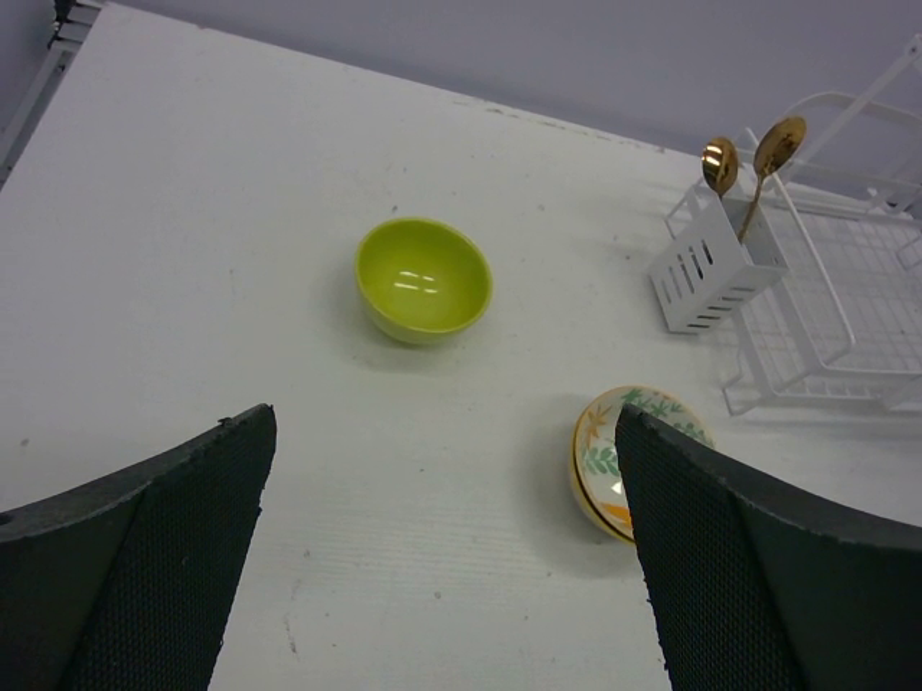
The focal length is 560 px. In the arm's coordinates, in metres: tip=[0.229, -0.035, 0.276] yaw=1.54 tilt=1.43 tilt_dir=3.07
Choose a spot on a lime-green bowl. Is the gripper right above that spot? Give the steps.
Lime-green bowl: at (424, 281)
Spot straight below the gripper: (336, 603)
Gap right in the picture ≈ 0.041 m
Gap up in the picture ≈ 0.251 m
Picture right, in the arm's axes = (cos(yaw), sin(yaw)) = (cos(1.54), sin(1.54)) = (0.031, 1.000)
Picture up, in the arm's axes = (-sin(yaw), cos(yaw)) = (-1.000, 0.031)
Move = gap right * picture right + gap up * picture up = 0.041 * (0.031, 1.000) + 0.251 * (-1.000, 0.031) = (-0.250, 0.049) m
Goal = tip + move = (0.229, -0.035) + (-0.250, 0.049) = (-0.021, 0.014) m
Distance to move = sqrt((-0.250)^2 + 0.049^2) = 0.255 m
Lined up (within 0.02 m)? 0.255 >= 0.02, so no
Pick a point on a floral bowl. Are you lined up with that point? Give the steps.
Floral bowl: at (600, 511)
Spot straight below the gripper: (336, 603)
Gap right in the picture ≈ 0.165 m
Gap up in the picture ≈ 0.056 m
Picture right, in the arm's axes = (cos(yaw), sin(yaw)) = (cos(1.54), sin(1.54)) = (0.031, 1.000)
Picture up, in the arm's axes = (-sin(yaw), cos(yaw)) = (-1.000, 0.031)
Move = gap right * picture right + gap up * picture up = 0.165 * (0.031, 1.000) + 0.056 * (-1.000, 0.031) = (-0.051, 0.167) m
Goal = tip + move = (0.229, -0.035) + (-0.051, 0.167) = (0.178, 0.132) m
Distance to move = sqrt((-0.051)^2 + 0.167^2) = 0.175 m
Lined up (within 0.02 m)? 0.175 >= 0.02, so no
